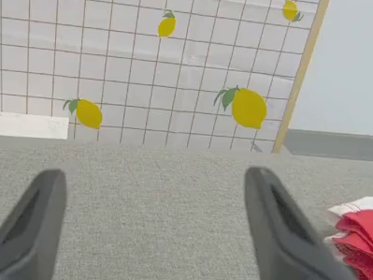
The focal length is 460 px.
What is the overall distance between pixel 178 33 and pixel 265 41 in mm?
177

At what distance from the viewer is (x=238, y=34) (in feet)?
2.982

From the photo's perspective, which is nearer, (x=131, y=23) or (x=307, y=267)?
(x=307, y=267)

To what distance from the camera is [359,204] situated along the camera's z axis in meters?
0.395

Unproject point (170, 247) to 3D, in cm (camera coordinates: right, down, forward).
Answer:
(-1.1, 7.1, 30.5)

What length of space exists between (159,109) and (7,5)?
35.5 cm

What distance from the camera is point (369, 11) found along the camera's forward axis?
1.121 meters

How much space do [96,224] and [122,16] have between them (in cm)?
61.3

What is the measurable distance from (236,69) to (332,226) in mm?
616

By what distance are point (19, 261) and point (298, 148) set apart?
124.1 centimetres

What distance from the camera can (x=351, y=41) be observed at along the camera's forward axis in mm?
1151

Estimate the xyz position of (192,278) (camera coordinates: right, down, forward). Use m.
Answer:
(0.003, 0.085, 0.283)

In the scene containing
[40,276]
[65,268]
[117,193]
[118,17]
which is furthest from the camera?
[118,17]

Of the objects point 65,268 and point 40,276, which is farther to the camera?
point 65,268

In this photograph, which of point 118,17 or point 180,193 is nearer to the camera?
point 180,193

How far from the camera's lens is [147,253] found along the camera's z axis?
11.61 inches

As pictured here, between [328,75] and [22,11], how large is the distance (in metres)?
0.751

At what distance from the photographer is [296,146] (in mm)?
1272

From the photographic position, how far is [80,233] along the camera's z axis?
0.298 meters

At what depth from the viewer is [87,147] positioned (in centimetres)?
42.0

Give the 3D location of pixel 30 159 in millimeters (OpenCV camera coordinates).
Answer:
(-133, 16, 377)

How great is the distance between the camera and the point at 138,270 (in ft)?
0.916

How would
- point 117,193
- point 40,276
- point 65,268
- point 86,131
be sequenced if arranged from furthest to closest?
point 86,131 > point 117,193 > point 65,268 > point 40,276
